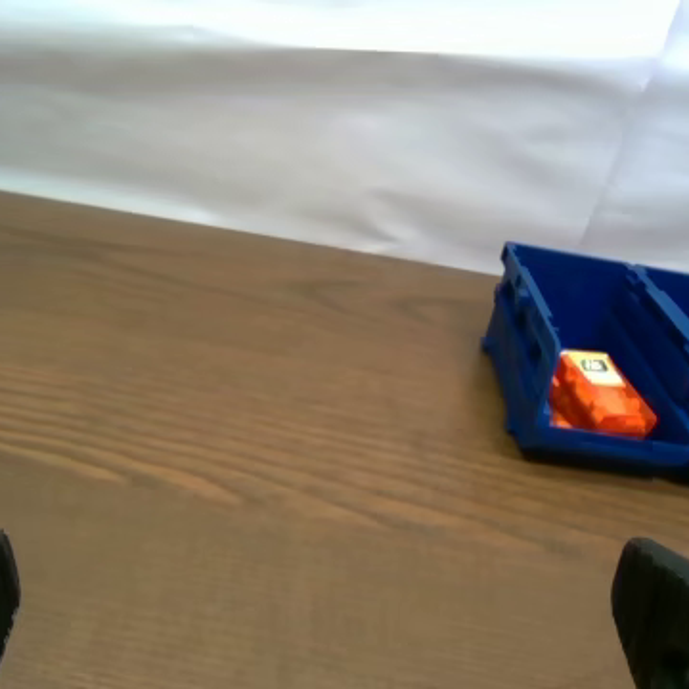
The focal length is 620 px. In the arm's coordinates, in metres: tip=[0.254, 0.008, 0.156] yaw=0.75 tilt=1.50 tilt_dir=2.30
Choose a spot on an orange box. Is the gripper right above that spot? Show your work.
Orange box: at (598, 402)
Where the gripper would land: below the picture
Offset right in the picture ≈ 0.182 m
Offset up in the picture ≈ 0.245 m
Picture right, in the arm's axes = (cos(yaw), sin(yaw)) = (cos(0.75), sin(0.75)) = (0.732, 0.682)
Picture up, in the arm's axes = (-sin(yaw), cos(yaw)) = (-0.682, 0.732)
Move = offset right × picture right + offset up × picture up = 0.182 × (0.732, 0.682) + 0.245 × (-0.682, 0.732) = (-0.034, 0.303) m
New position = tip + move = (0.254, 0.008) + (-0.034, 0.303) = (0.220, 0.311) m
Distance to move = √((-0.034)² + 0.303²) = 0.305 m
Lined up (within 0.02 m)? 0.305 ≥ 0.02, so no
